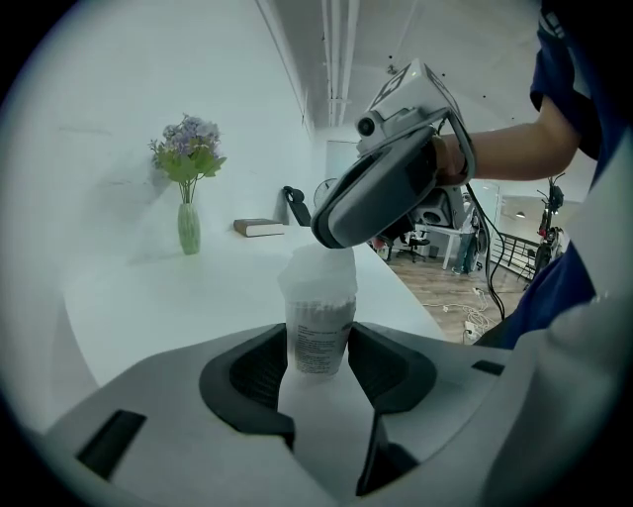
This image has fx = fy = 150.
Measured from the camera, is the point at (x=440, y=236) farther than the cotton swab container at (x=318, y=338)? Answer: yes
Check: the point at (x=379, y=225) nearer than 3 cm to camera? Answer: no
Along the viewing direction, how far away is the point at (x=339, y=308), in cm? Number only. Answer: 7.4
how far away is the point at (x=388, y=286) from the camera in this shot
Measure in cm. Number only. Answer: 25.1
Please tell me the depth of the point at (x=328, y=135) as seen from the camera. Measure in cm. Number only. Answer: 289.7
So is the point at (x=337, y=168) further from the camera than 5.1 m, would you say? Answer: no
